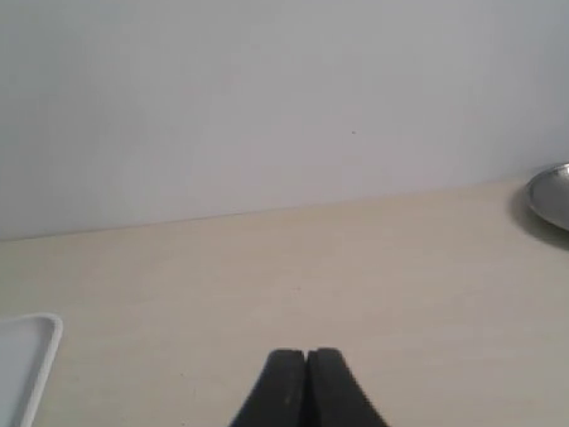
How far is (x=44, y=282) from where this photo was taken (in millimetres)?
576

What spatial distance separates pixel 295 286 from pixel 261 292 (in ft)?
0.097

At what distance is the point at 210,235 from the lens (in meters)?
0.629

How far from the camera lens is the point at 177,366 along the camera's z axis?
449 millimetres

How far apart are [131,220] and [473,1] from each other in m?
0.402

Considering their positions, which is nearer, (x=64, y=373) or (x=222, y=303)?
(x=64, y=373)

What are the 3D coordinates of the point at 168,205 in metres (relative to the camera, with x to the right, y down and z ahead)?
(-0.122, -0.009, 0.658)

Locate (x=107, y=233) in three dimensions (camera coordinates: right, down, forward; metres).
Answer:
(-0.184, 0.021, 0.656)

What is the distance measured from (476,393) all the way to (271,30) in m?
0.361

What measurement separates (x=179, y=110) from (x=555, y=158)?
0.398m

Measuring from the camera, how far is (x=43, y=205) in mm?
647

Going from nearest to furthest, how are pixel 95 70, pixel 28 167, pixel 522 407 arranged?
pixel 522 407 < pixel 95 70 < pixel 28 167

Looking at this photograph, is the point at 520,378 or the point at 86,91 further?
the point at 86,91

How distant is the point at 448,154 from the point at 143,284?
33.7 cm

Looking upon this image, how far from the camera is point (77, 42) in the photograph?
569 millimetres

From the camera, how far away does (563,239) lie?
0.556 meters

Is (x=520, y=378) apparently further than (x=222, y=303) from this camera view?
No

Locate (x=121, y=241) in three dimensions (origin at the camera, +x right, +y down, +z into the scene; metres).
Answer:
(-0.165, 0.029, 0.636)

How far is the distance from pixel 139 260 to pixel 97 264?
0.128 feet

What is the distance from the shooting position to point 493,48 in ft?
1.962

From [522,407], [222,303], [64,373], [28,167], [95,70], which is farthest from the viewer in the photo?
[28,167]

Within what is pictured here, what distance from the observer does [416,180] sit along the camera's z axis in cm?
66.3

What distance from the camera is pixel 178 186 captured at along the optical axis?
647mm
